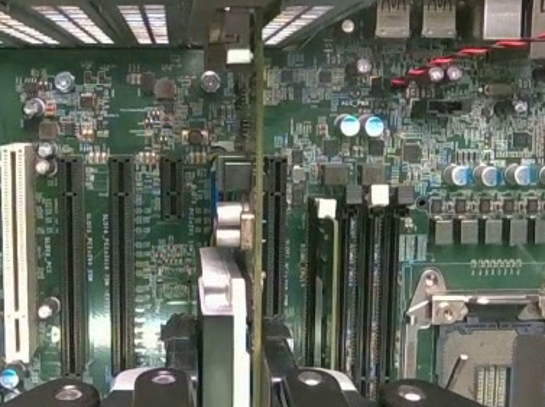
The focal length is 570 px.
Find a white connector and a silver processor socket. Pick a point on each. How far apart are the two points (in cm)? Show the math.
White connector: pixel (19, 250), depth ≈ 22.2 cm
Silver processor socket: pixel (492, 349), depth ≈ 23.9 cm
Gap across the image ≈ 20.0 cm
Depth gap = 23.9 - 22.2 = 1.7 cm
Distance = sqrt(gap across the image^2 + depth gap^2) = sqrt(20.0^2 + 1.7^2) = 20.1 cm
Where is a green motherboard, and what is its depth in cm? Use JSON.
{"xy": [139, 225], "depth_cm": 23.4}
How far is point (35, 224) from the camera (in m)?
0.232
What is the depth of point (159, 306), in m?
0.236
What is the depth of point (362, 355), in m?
0.238
